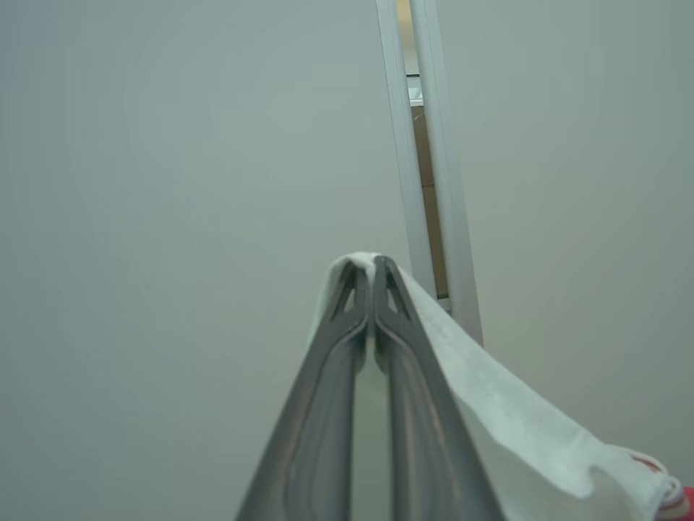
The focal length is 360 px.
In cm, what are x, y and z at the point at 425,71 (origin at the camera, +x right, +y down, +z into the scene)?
(11.4, -27.5, 49.8)

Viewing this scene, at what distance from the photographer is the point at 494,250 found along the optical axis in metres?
0.488

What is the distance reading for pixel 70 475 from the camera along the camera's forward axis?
42.6 centimetres

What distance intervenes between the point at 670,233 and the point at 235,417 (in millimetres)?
682

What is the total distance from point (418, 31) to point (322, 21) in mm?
140

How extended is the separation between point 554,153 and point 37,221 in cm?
69.0

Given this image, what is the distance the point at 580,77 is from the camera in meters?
0.513

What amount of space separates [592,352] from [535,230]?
189 millimetres

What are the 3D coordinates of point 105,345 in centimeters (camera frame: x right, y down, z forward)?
(-29.9, 10.5, 44.1)

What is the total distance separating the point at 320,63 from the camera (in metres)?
0.494

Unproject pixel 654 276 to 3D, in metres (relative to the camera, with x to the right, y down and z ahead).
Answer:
(0.460, 0.024, 0.503)

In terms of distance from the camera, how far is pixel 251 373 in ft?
1.492

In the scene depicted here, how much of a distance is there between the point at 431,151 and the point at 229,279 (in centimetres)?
32.7

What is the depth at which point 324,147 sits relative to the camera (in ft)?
1.596

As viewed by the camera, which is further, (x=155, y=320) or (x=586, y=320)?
(x=586, y=320)

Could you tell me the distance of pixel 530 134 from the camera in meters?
0.502

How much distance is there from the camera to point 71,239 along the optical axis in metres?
0.427

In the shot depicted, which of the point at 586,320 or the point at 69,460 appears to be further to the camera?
the point at 586,320

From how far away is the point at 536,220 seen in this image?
0.496m

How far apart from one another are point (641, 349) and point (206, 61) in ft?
2.401
